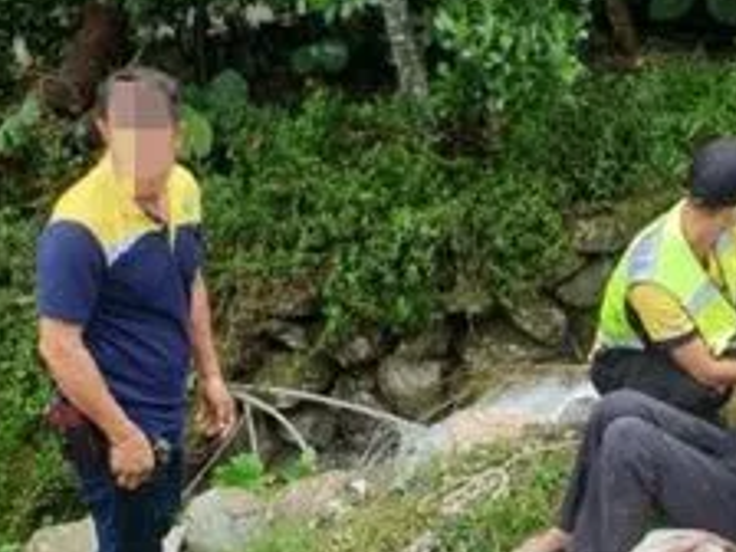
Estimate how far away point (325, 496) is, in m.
5.512
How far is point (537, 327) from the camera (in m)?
7.480
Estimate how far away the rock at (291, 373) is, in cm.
742.6
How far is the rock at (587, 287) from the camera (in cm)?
756.2
